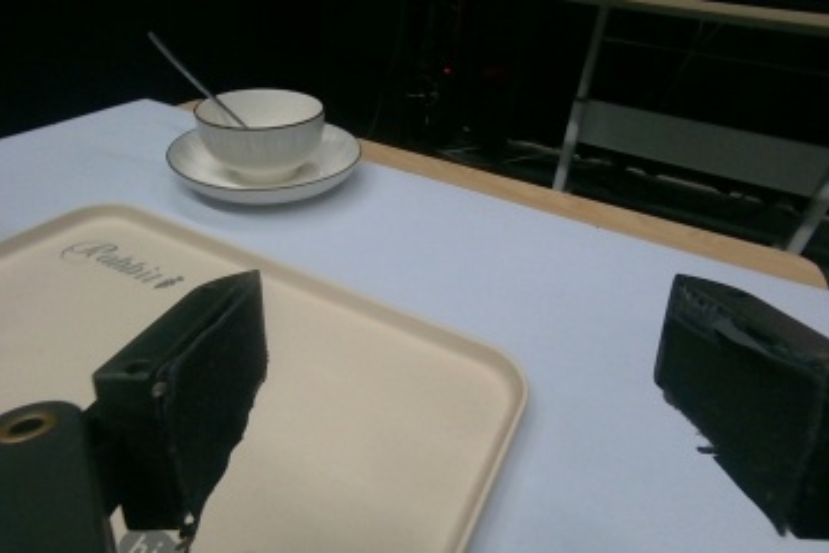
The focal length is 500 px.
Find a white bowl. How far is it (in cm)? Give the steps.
Pixel: (261, 150)
Edge pixels: (199, 135), (321, 135)
Span in pixels = 321 - 199 = 122 px
Physical span ≈ 10.4 cm
Distance = focal length * physical span / span in pixels = 500 * 10.4 / 122 = 42.6 cm
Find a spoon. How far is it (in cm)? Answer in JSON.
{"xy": [226, 109], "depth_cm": 47.6}
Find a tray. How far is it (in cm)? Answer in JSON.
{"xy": [374, 448], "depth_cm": 25.4}
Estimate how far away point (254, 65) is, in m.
1.555
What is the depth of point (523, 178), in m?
1.960
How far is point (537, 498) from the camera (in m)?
0.240
